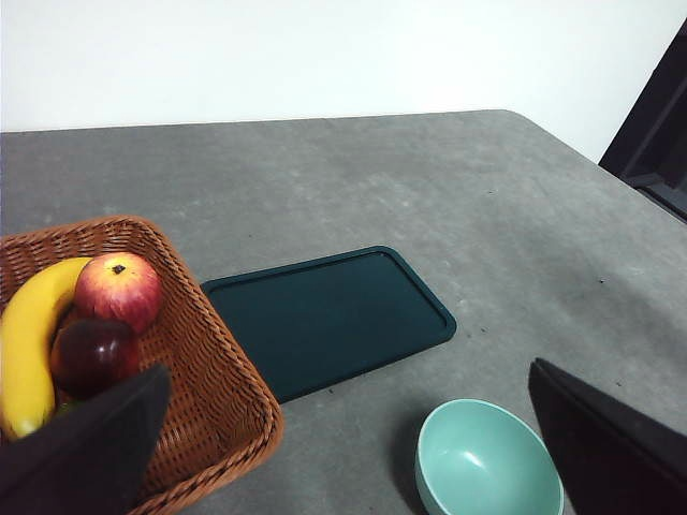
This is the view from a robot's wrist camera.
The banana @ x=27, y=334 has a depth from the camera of 15.1 inches.
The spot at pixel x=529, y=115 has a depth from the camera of 49.8 inches.
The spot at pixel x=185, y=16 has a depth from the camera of 27.0 inches.
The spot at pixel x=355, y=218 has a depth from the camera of 27.7 inches.
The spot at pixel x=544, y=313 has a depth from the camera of 25.2 inches.
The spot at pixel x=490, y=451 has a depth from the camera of 17.4 inches.
